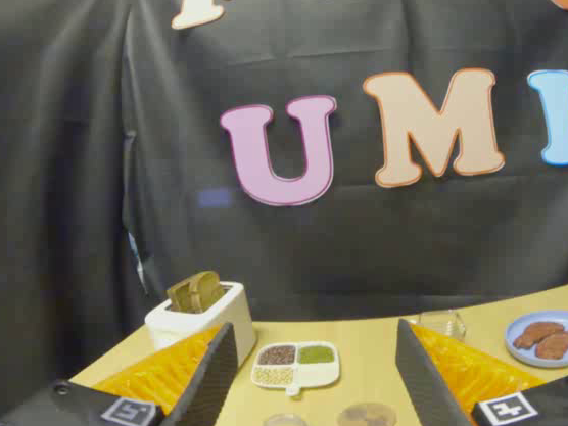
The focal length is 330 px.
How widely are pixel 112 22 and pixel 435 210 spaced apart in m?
1.102

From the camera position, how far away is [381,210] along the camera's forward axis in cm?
78.7

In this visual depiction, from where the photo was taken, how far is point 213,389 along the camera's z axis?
4.17 inches

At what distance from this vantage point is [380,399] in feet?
1.377

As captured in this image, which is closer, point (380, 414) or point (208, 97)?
point (380, 414)

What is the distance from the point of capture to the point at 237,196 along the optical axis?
83.8cm

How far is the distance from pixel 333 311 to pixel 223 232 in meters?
0.372

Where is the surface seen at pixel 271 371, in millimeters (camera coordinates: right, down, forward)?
(-30, 309, 513)

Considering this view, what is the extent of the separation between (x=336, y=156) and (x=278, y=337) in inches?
19.22

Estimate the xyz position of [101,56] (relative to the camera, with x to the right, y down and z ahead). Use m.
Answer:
(-0.535, -0.487, 0.747)

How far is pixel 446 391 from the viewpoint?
0.079 meters

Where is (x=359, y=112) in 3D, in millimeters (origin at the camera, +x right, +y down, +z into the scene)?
(176, -275, 755)

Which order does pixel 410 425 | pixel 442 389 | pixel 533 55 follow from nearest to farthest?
pixel 442 389 < pixel 410 425 < pixel 533 55

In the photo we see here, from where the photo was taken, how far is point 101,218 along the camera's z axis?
0.779m

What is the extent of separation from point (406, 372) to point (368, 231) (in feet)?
2.294

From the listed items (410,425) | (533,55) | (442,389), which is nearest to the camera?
(442,389)

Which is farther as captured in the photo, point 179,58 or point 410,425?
point 179,58

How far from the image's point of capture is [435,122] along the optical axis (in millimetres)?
726

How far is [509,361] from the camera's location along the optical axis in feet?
1.417

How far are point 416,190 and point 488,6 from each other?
0.668 metres

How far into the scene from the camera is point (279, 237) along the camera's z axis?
0.840 m

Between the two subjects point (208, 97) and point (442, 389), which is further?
point (208, 97)

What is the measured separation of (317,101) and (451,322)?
0.627 meters
